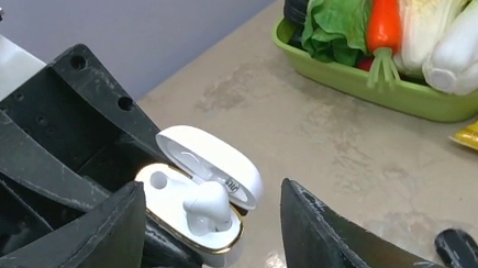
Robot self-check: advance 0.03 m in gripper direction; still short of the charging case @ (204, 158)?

no

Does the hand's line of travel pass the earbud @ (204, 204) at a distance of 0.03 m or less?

yes

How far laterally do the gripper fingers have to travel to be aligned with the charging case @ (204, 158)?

0.003 m left

